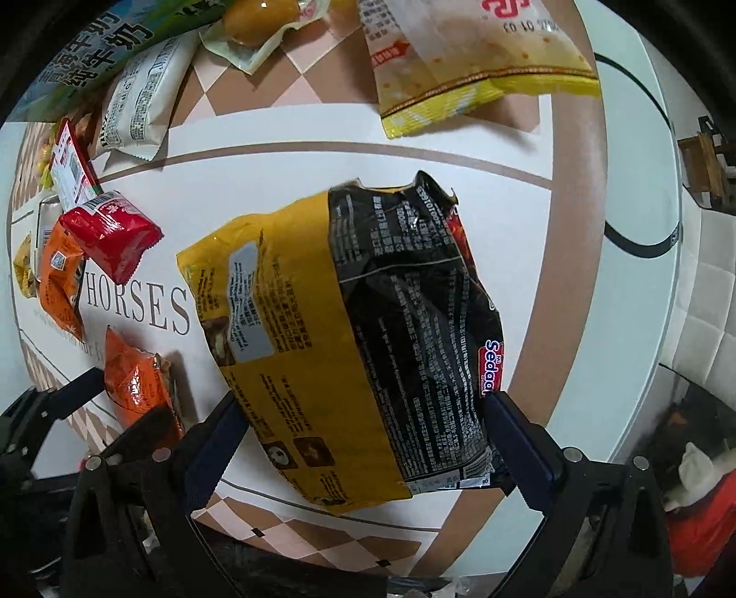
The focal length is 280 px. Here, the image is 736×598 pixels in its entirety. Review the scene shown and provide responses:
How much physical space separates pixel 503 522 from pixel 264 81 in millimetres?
386

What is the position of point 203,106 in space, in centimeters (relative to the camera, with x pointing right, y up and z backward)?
(-8.1, 10.3, -9.7)

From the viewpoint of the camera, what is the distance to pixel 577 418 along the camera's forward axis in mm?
176

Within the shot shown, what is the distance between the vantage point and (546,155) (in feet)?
0.292

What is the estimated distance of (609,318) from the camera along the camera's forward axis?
15.2cm

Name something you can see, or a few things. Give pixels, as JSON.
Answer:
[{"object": "large yellow-and-black plastic noodle pack", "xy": [359, 331]}, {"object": "yellow-edged clear bag", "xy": [468, 60]}]

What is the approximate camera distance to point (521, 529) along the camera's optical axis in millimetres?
205

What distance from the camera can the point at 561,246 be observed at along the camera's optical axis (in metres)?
0.100

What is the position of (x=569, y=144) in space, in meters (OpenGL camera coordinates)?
(0.090, 0.074, -0.085)

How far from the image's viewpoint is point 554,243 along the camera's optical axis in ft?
0.328

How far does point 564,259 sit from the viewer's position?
10.1cm

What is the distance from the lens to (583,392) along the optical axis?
0.557 ft
